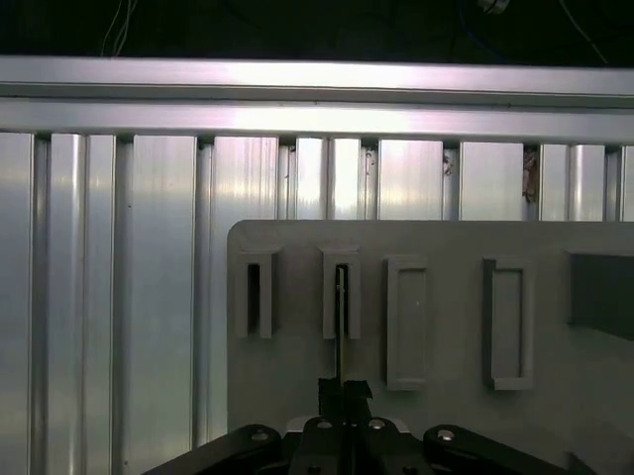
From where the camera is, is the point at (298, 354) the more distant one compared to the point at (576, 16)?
no
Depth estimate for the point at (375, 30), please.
39.1 in
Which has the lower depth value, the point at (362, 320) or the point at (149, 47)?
the point at (362, 320)
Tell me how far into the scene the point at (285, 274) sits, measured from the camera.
7.2 in
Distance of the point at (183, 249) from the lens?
7.5 in
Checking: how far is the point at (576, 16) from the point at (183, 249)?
49.2 in
